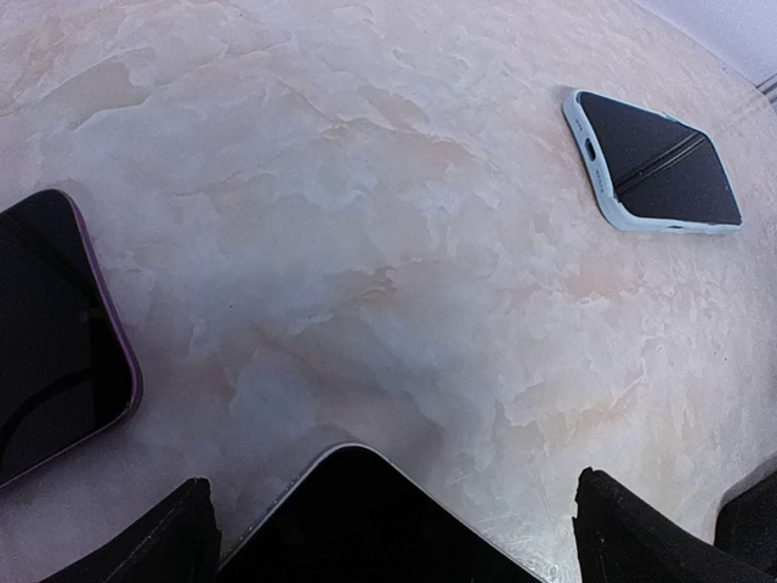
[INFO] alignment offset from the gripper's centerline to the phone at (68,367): Left by 8.1 cm; up by 3.3 cm
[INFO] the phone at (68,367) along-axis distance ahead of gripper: 0.6 cm
